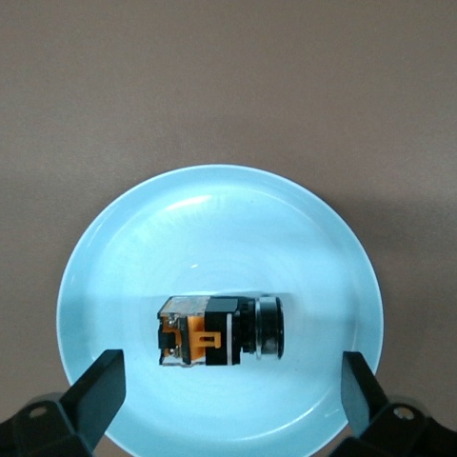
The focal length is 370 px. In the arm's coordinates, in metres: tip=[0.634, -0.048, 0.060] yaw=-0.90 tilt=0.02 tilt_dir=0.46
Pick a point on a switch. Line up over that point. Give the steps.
Switch: pixel (219, 332)
Where the gripper would land: (236, 347)
Offset right in the image ≈ -0.009 m
Offset up in the image ≈ 0.008 m
Image right, in the arm's axes = (cos(yaw), sin(yaw)) = (cos(-0.90), sin(-0.90)) = (0.622, -0.783)
Image up, in the arm's axes = (-sin(yaw), cos(yaw)) = (0.783, 0.622)
Move = offset right × image right + offset up × image up = -0.009 × (0.622, -0.783) + 0.008 × (0.783, 0.622) = (0.001, 0.012) m
Target = tip + move = (0.634, -0.048) + (0.001, 0.012) = (0.635, -0.036) m
Distance to move = √(0.001² + 0.012²) = 0.012 m
Already lined up (within 0.02 m)? 0.012 < 0.02, so yes
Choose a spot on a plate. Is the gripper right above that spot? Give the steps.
Plate: pixel (234, 220)
Where the gripper would land: (236, 347)
Offset right in the image ≈ 0.000 m
Offset up in the image ≈ 0.066 m
Image right, in the arm's axes = (cos(yaw), sin(yaw)) = (cos(-0.90), sin(-0.90)) = (0.622, -0.783)
Image up, in the arm's axes = (-sin(yaw), cos(yaw)) = (0.783, 0.622)
Move = offset right × image right + offset up × image up = 0.000 × (0.622, -0.783) + 0.066 × (0.783, 0.622) = (0.052, 0.041) m
Target = tip + move = (0.634, -0.048) + (0.052, 0.041) = (0.686, -0.007) m
Distance to move = √(0.052² + 0.041²) = 0.066 m
Lined up (within 0.02 m)? 0.066 ≥ 0.02, so no
